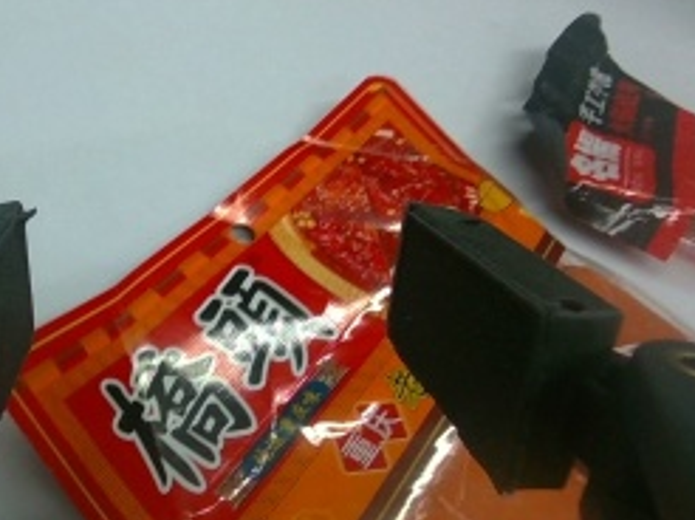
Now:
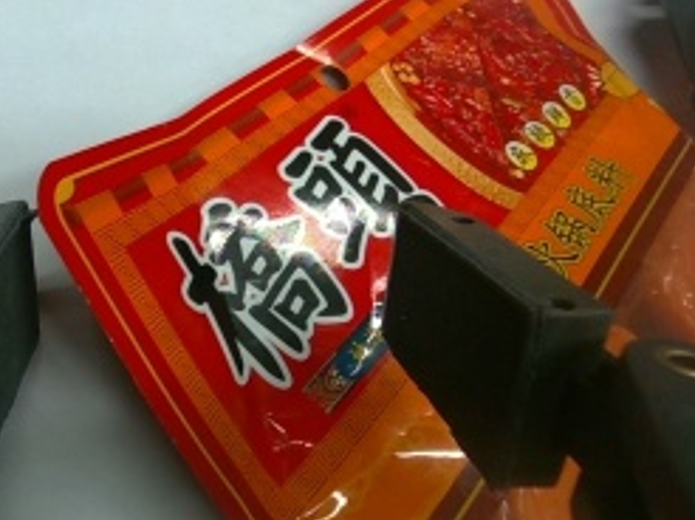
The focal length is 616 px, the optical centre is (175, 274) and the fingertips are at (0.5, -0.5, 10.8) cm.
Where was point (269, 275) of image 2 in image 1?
[187, 403]
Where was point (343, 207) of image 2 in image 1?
[247, 340]
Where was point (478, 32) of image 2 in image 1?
[367, 174]
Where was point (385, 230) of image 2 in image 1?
[284, 353]
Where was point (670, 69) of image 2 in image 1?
[547, 178]
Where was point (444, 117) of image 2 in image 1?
[336, 251]
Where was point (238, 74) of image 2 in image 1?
[164, 242]
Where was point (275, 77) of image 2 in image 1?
[193, 240]
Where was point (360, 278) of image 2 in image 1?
[262, 396]
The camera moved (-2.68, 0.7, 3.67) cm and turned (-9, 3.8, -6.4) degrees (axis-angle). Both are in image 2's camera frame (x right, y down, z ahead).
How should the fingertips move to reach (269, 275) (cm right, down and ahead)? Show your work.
Same point in image 1: (187, 403)
Lens distortion: small
With the camera's turn undone = (187, 403) rotated by (9, -3.8, 6.4) degrees = (137, 303)
Shift in x = 137 - 269 = -132 px
Pixels from centre = 137 - 175 = -38 px
Depth = (focal length × move right - pixels from centre × move ahead) / shift = (616 × (-2.68) - (-38) × 3.67) / (-132) = (-1650.88 - (-139.46)) / (-132) = -1511.42 / (-132) = 11.5 cm
Right of the camera = (x - centre x) × depth / focal length = (269 - 175) × 11.5 / 616 = 1.8 cm
Down from the camera = (y - centre y) × depth / focal length = (275 - 274) × 11.5 / 616 = 0.0 cm
Offset = (right, down, depth) - fingertips = (1.8, 0.0, 11.5) - (0.5, -0.5, 10.8) = (1.3, 0.5, 0.7) cm
Between the fingers? yes
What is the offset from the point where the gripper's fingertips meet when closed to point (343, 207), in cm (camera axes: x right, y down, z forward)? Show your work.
Same point in image 1: (247, 340)
Lens distortion: small
With the camera's turn undone = (247, 340) rotated by (9, -3.8, 6.4) degrees = (203, 248)
Shift in x = 203 - 343 = -140 px
Pixels from centre = 203 - 175 = 28 px
Depth = (focal length × move right - pixels from centre × move ahead) / shift = (616 × (-2.68) - 28 × 3.67) / (-140) = (-1650.88 - 102.76) / (-140) = -1753.64 / (-140) = 12.5 cm
Right of the camera = (x - centre x) × depth / focal length = (343 - 175) × 12.5 / 616 = 3.4 cm
Down from the camera = (y - centre y) × depth / focal length = (207 - 274) × 12.5 / 616 = -1.4 cm
Offset = (right, down, depth) - fingertips = (3.4, -1.4, 12.5) - (0.5, -0.5, 10.8) = (2.9, -0.9, 1.7) cm
Between the fingers? no
